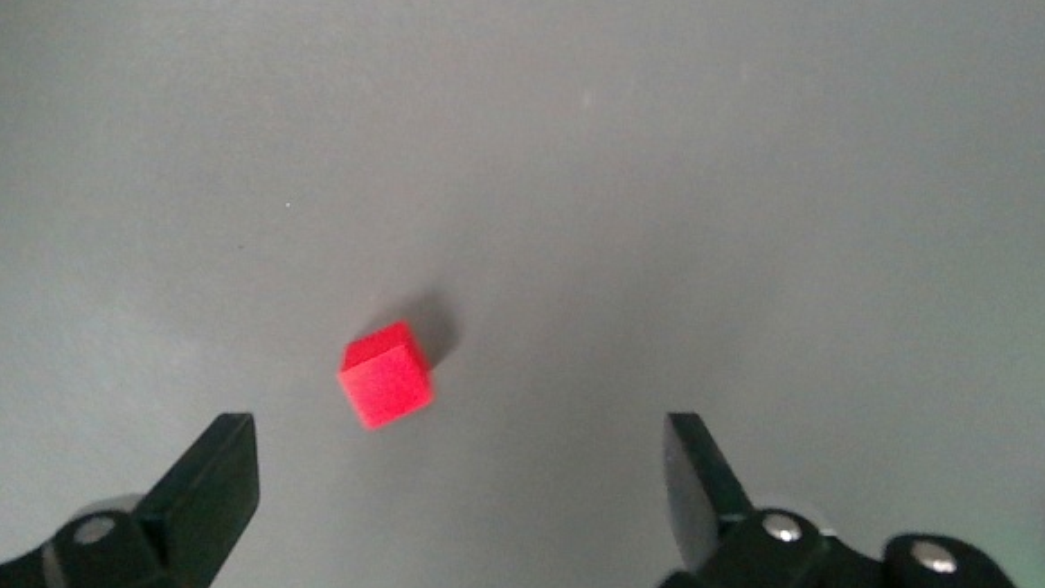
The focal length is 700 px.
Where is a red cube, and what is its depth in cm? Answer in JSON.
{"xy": [385, 378], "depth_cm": 34.6}
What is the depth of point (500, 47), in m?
0.359
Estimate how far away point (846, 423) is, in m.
0.417
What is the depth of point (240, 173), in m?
0.357
